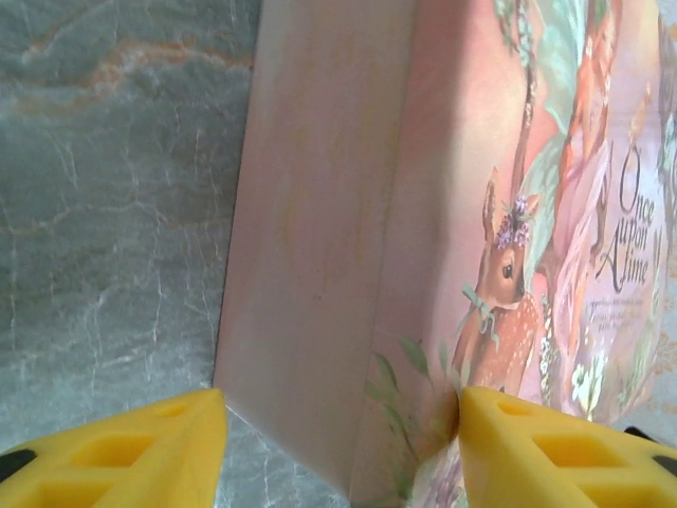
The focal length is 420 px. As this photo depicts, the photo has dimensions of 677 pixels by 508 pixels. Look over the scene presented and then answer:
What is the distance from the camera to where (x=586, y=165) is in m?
0.125

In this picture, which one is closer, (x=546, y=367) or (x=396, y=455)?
(x=396, y=455)

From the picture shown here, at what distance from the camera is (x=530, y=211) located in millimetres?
105

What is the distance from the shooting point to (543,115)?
0.336 ft

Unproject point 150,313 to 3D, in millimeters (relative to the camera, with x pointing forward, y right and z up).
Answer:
(128, -56, -18)

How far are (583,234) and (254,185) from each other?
105mm

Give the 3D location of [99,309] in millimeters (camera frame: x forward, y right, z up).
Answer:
(118, -67, -16)

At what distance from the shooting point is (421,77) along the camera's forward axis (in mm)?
86

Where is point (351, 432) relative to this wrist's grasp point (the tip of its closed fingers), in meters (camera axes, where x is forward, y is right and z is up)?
(0.002, 0.003, -0.006)

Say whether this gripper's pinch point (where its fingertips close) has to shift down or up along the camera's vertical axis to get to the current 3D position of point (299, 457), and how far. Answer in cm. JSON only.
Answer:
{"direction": "down", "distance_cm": 1.8}

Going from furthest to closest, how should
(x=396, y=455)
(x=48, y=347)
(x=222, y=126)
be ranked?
1. (x=222, y=126)
2. (x=48, y=347)
3. (x=396, y=455)

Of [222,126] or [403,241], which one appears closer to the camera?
[403,241]

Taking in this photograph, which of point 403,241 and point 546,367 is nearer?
point 403,241

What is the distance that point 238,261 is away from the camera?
13.8 cm

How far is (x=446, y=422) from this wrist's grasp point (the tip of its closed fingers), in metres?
0.024

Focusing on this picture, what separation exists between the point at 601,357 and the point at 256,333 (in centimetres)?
13.3

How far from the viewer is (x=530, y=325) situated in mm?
114

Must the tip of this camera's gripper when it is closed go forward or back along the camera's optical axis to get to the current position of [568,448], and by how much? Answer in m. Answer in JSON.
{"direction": "back", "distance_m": 0.023}

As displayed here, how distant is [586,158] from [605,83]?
0.026 metres

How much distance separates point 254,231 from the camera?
0.431 ft

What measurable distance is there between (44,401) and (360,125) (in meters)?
0.110

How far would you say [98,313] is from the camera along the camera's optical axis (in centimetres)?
11.8

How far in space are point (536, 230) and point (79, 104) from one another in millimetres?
125

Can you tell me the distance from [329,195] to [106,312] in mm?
73

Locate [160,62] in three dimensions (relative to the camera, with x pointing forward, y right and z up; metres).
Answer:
(0.121, -0.051, 0.056)

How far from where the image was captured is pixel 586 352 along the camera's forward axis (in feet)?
0.487

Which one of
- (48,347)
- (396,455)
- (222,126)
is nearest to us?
(396,455)
